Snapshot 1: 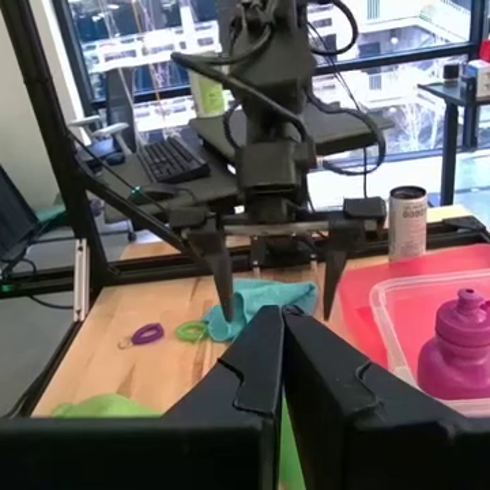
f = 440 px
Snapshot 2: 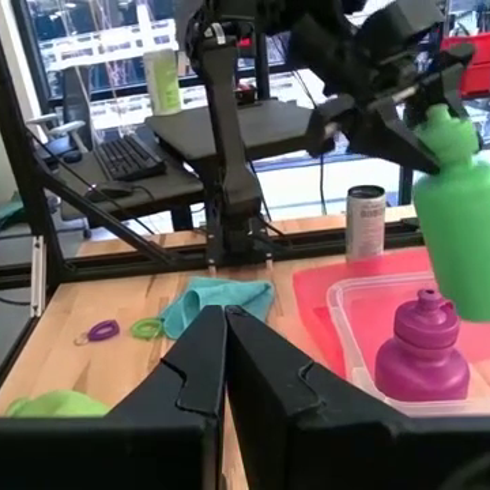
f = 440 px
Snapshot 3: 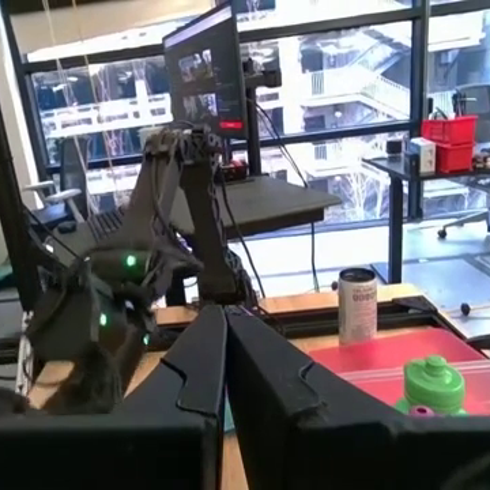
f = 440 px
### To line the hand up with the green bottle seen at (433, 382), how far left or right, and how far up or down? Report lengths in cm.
20.3 right, then 18.8 down

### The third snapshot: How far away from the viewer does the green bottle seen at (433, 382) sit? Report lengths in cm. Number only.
38.1

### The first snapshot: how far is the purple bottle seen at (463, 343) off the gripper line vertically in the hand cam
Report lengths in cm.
13.1 down

